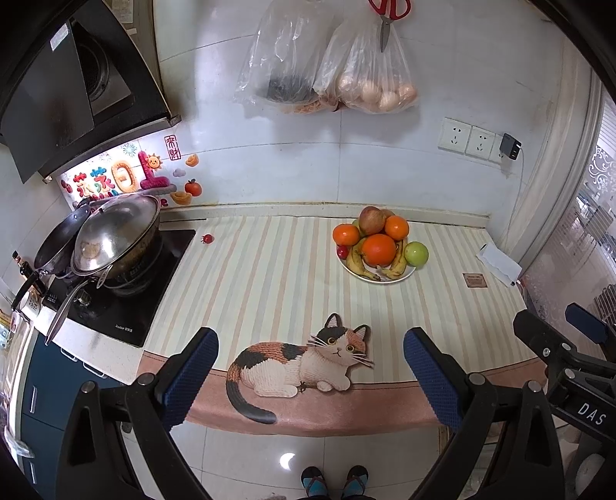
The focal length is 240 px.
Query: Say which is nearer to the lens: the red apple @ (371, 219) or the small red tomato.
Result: the red apple
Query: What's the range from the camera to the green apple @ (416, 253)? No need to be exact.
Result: 19 inches
